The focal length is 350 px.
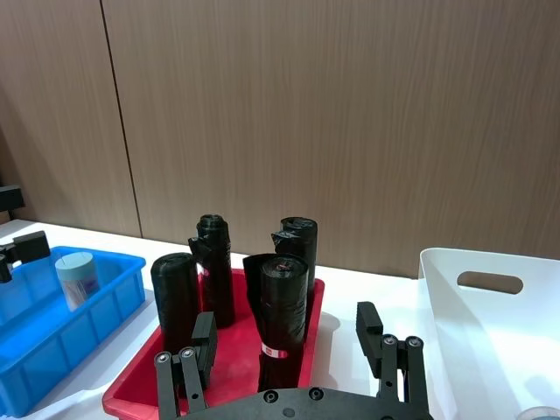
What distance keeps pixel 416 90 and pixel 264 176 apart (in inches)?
11.08

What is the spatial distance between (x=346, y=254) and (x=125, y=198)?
480 millimetres

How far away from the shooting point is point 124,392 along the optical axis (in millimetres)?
316

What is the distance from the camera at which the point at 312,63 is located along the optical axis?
531 mm

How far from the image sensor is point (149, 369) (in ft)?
1.16

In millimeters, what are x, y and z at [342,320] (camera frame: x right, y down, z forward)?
(95, 163, 509)

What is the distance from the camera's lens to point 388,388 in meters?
0.12

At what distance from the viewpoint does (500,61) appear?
45.7cm

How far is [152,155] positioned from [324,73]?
1.207 ft

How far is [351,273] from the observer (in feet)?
2.07

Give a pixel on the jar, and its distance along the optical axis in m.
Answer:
(74,278), 0.489 m

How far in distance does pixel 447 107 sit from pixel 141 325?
1.787 ft

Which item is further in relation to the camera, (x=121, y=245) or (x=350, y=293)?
(x=121, y=245)

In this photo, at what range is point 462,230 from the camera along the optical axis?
0.55 m

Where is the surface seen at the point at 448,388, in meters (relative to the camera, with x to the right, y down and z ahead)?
(0.124, 0.130, 0.250)

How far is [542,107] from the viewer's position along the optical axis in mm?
461

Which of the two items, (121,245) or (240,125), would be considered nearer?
(240,125)

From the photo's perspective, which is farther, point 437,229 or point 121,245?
point 121,245
